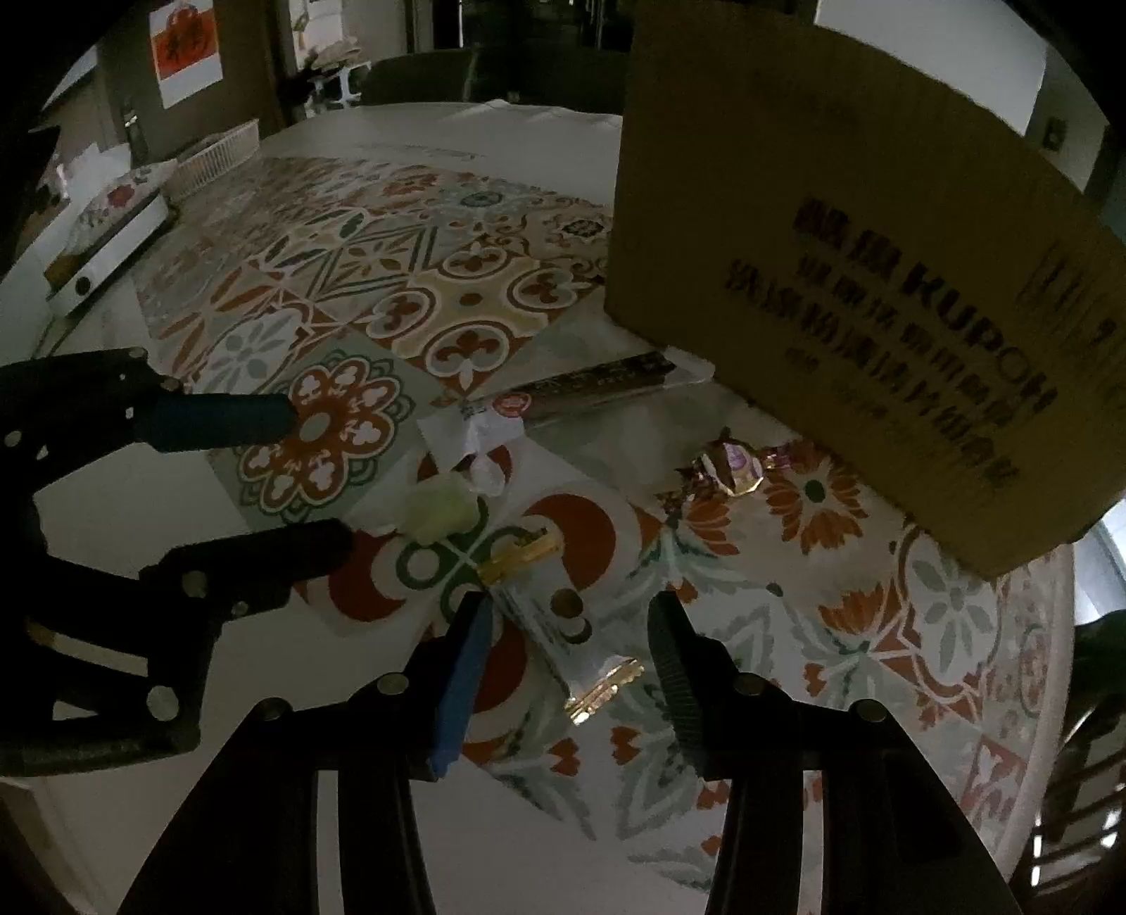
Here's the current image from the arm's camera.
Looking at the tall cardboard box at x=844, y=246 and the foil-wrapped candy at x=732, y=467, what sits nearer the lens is the tall cardboard box.
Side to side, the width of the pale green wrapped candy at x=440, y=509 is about 2.0 cm.
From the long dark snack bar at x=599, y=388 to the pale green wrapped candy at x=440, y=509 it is 7.0 cm.
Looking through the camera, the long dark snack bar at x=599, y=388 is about 15.4 cm away.
